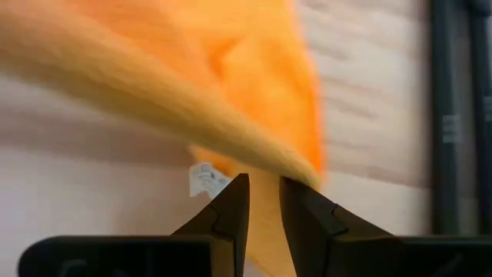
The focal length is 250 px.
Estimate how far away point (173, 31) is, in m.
0.205
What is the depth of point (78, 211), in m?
0.173
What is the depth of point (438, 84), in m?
0.252
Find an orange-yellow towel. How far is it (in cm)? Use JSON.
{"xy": [192, 65], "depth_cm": 20.3}
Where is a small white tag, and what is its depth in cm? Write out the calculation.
Pixel: (209, 181)
Opposite edges: (195, 196), (215, 168)
Apparent size = √((215 - 195)² + (196 - 168)²) = 34 px
Real size ≈ 2.6 cm
Distance = focal length × real size / apparent size = 250 × 2.6 / 34 = 19.1 cm
